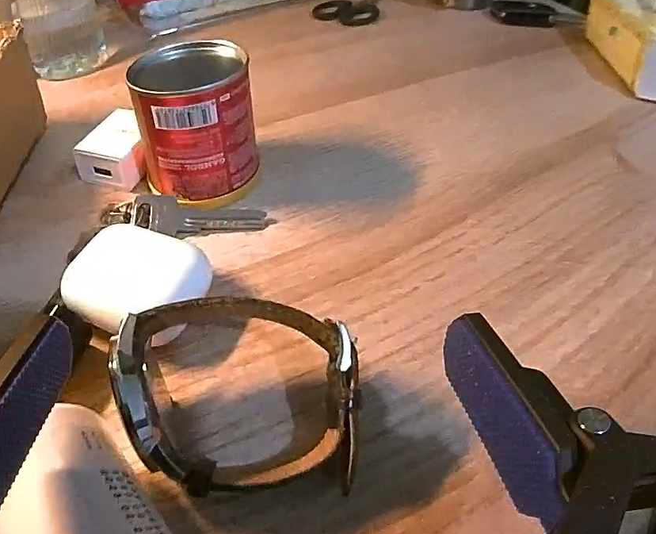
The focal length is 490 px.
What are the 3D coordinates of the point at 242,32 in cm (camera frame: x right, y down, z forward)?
(-6.8, -19.3, 36.7)

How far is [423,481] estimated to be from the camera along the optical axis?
138 mm

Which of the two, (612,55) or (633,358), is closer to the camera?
(633,358)

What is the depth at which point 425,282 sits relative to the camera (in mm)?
192

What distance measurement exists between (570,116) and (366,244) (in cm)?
18.1

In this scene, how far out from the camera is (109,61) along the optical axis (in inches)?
13.22

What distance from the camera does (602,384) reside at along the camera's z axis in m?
0.157

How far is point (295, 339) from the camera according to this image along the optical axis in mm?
173

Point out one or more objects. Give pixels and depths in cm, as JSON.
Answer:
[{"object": "wooden table", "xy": [543, 168], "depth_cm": 24.2}, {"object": "small white charger", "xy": [107, 156], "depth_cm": 21.3}, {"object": "red tin can", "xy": [198, 128], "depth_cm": 18.7}, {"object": "white earbud case", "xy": [139, 279], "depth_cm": 16.0}, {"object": "wristwatch", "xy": [238, 398], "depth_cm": 15.6}]

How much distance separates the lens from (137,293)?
0.156 meters

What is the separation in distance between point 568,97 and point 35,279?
33.6 cm

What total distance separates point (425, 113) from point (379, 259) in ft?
0.399

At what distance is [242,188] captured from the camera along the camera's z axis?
22.1 cm

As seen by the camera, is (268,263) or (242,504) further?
(268,263)

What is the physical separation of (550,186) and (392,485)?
169 mm

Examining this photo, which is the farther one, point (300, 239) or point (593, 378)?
point (300, 239)

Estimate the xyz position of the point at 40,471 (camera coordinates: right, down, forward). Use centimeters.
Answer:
(-6.4, 5.2, 9.4)

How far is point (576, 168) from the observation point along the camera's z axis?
242 millimetres
